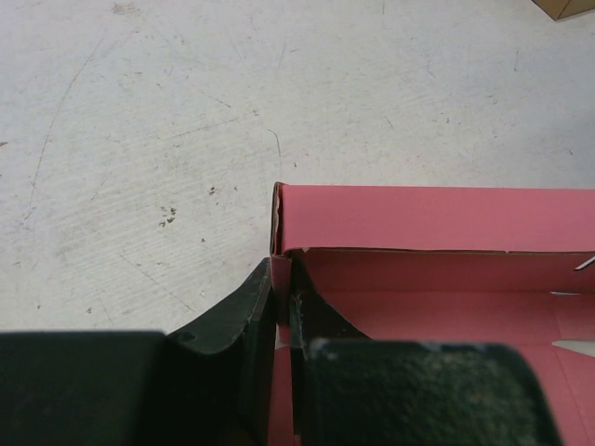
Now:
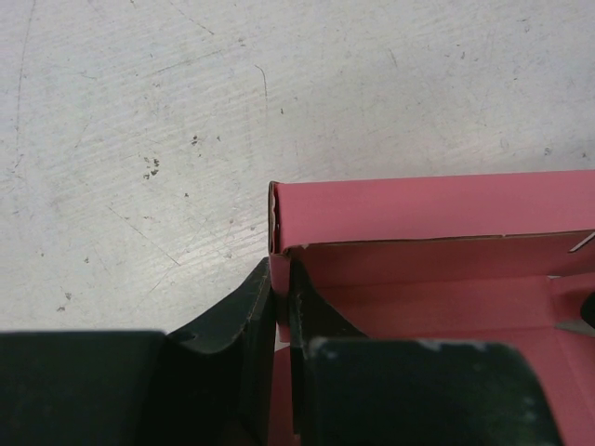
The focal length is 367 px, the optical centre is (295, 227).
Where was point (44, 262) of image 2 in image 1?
[39, 314]
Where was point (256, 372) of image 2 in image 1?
on the gripper
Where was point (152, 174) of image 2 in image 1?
[168, 221]
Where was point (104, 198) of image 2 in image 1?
[116, 246]
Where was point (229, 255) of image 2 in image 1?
hidden
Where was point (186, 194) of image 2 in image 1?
[202, 240]
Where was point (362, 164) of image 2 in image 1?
hidden
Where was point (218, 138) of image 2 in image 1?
[235, 189]
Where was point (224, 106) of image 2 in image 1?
[240, 162]
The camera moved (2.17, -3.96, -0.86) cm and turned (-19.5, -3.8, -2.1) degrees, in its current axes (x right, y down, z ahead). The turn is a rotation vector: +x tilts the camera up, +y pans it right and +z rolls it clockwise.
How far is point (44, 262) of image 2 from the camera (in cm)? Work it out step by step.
Same point in image 1: (39, 314)
Lens distortion: small
Corrected for the turn = (39, 314) rotated by (19.5, 3.8, 2.1) degrees = (77, 178)
Shift in y = 178 − 262 = -84 px
Pixels from centre = 178 − 227 = -49 px
Depth = (focal length × move down − pixels from centre × move ahead) ÷ shift = (367 × (-3.96) − (-49) × (-0.86)) ÷ (-84) = (-1453.32 − 42.14) ÷ (-84) = -1495.46 ÷ (-84) = 17.8 cm
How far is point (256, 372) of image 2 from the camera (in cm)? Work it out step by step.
Same point in image 1: it moves with the camera, so can't triangulate
Depth by eye ≈ 6.6 cm
